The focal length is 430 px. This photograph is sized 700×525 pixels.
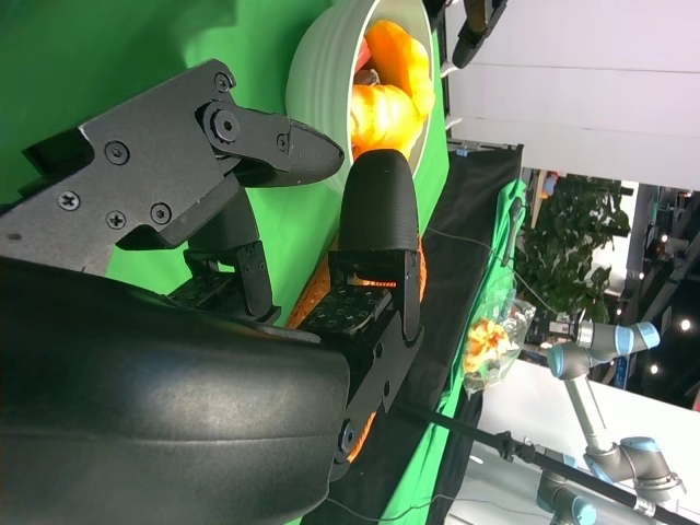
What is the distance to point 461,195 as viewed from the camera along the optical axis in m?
1.180

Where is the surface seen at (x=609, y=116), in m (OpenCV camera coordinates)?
(1.300, -0.740, 2.148)

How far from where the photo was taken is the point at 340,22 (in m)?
0.321

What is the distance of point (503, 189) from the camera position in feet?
3.773

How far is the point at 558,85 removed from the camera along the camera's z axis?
2123 mm

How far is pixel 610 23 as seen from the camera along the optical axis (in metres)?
1.786

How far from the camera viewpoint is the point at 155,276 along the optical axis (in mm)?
296

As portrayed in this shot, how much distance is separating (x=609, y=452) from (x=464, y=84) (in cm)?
189.1

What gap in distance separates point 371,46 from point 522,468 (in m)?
1.489

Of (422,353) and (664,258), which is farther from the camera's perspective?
(664,258)

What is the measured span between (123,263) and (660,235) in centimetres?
556.1

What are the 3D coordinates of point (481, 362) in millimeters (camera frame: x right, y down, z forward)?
(316, 255, 1061)

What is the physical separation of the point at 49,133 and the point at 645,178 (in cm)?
285.6

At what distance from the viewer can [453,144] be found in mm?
1289

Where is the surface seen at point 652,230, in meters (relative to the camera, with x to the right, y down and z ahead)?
(3.273, -0.339, 4.630)

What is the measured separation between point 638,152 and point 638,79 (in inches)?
18.53

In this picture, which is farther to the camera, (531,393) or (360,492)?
(531,393)

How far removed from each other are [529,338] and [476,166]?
508 millimetres

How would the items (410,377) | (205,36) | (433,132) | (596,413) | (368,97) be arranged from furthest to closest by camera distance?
(596,413)
(410,377)
(433,132)
(368,97)
(205,36)

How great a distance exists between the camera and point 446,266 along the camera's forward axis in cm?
109.2

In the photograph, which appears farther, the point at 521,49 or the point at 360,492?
the point at 521,49

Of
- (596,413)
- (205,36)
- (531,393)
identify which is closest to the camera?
(205,36)

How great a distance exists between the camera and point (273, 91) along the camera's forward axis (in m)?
0.370
